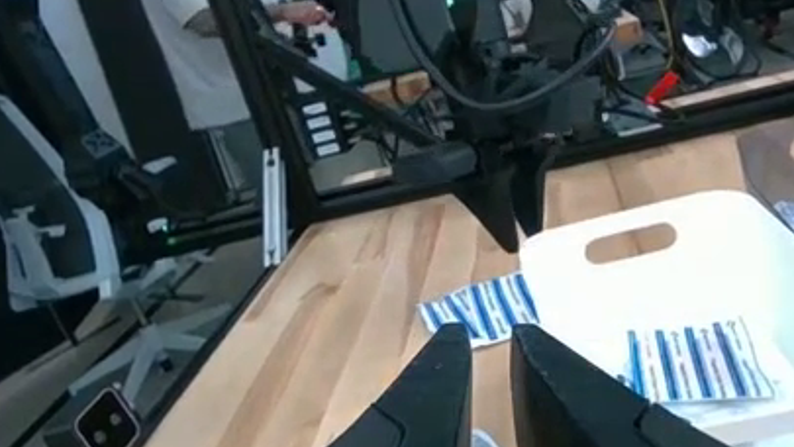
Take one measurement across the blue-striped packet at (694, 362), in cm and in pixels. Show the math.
True size ≈ 6.7 cm
Edge pixels: (627, 366), (754, 359)
Size in the image = sqrt((754 - 627)^2 + (366 - 359)^2) = 127 px
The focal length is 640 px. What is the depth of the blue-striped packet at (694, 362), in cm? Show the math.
Depth = focal length * true size / size in the image = 640 * 6.7 / 127 = 33.8 cm
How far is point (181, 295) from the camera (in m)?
2.972
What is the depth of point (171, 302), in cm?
293.9
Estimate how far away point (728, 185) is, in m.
0.583
